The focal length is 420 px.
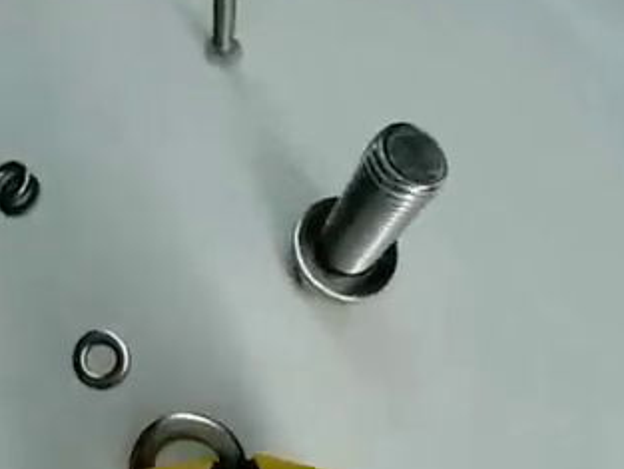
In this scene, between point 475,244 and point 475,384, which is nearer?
point 475,384

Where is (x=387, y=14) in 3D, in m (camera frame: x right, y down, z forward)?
(0.051, -0.131, 0.228)

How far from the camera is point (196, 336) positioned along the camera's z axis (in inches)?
5.07

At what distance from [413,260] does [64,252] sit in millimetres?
128

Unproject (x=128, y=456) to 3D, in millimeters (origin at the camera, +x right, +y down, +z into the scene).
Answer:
(-54, 68, 108)

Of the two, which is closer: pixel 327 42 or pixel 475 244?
pixel 475 244

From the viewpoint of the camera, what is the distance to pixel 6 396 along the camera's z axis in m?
0.104

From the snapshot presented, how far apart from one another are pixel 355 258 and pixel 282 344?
1.47 inches

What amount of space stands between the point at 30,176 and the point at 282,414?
0.130 meters

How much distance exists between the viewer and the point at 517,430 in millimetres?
140

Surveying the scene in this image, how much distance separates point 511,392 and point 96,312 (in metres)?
0.157

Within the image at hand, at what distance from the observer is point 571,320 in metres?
0.167

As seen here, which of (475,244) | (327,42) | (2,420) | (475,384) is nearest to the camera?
(2,420)

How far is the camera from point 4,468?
0.308 feet

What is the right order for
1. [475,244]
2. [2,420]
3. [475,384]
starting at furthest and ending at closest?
1. [475,244]
2. [475,384]
3. [2,420]

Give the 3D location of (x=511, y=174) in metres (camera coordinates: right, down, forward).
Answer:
(0.100, -0.031, 0.192)

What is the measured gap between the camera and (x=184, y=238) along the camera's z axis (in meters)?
0.142

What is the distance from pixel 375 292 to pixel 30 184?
0.133 metres

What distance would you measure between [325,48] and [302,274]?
12.4 centimetres

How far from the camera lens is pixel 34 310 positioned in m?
0.119

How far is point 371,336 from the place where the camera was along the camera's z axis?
5.60 inches

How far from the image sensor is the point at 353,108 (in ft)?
0.606

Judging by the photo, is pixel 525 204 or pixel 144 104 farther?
pixel 525 204
